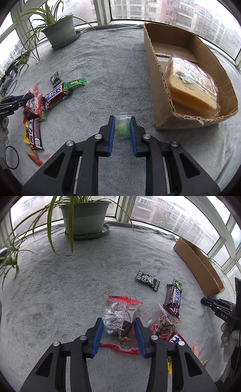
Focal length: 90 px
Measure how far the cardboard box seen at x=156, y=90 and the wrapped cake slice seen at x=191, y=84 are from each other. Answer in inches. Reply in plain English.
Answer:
Estimated: 2.3 inches.
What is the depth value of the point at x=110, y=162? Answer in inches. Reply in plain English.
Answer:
It's 4.0 inches away.
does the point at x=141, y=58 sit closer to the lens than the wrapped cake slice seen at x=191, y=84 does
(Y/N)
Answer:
N
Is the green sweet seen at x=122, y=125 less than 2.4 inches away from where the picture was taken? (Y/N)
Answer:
N
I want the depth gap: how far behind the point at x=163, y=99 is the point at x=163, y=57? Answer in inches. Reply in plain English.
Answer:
Depth difference is 4.2 inches.
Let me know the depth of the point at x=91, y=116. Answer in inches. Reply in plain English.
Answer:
The camera is 5.5 inches from the point at x=91, y=116.
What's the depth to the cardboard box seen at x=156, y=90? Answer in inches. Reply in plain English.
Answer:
It's 4.5 inches away.
